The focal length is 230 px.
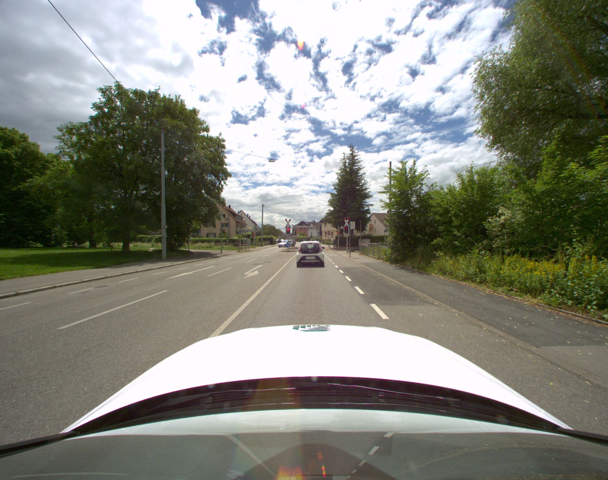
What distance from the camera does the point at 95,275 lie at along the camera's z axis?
1044 centimetres

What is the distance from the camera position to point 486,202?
8249mm

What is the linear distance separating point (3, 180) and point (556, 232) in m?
54.6

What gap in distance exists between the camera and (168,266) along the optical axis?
47.9 feet

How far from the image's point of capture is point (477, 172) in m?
7.97

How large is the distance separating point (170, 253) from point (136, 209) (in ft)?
16.8

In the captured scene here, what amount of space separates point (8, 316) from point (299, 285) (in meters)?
6.80

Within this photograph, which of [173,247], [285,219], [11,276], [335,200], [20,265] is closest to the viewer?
[11,276]

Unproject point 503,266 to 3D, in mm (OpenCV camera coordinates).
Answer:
(5332, 754, 6226)

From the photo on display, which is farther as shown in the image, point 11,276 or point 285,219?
point 285,219

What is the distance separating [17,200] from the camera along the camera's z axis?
2902 cm

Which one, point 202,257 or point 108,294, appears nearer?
point 108,294

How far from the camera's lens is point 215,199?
2636cm

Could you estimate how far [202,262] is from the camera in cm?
1657

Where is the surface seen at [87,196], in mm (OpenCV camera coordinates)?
(-16530, -3078, 16996)

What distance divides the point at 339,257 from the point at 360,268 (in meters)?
7.14

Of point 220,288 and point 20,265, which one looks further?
point 20,265

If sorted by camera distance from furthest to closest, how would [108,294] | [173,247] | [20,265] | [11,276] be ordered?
1. [173,247]
2. [20,265]
3. [11,276]
4. [108,294]

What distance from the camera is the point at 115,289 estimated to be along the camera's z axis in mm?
7729

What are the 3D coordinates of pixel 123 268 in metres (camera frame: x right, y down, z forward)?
(-10.65, 1.69, 13.14)

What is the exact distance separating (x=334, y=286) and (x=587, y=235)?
7.12 m

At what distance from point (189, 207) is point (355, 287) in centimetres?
1780

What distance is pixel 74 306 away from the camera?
5605 mm
